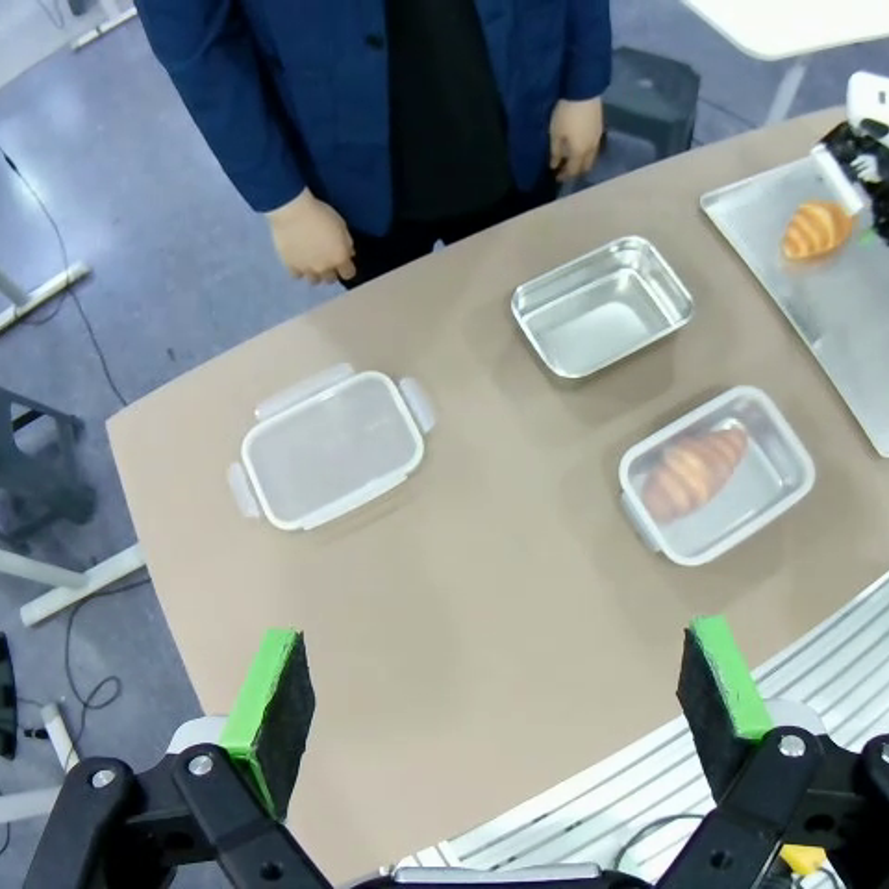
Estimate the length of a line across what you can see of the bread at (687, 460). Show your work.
True size ≈ 7.0 cm
Edges: (672, 442), (715, 493)
Size in pixels = √((715 - 672)² + (493 - 442)²) = 67 px
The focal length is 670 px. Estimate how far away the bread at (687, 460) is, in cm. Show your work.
Distance from the camera = focal length × true size / size in pixels = 670 × 7.0 / 67 = 70.0 cm
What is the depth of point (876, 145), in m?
0.55
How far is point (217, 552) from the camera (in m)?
0.69
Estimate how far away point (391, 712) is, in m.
0.64
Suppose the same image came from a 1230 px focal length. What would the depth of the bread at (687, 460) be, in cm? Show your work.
Distance from the camera = focal length × true size / size in pixels = 1230 × 7.0 / 67 = 128.5 cm
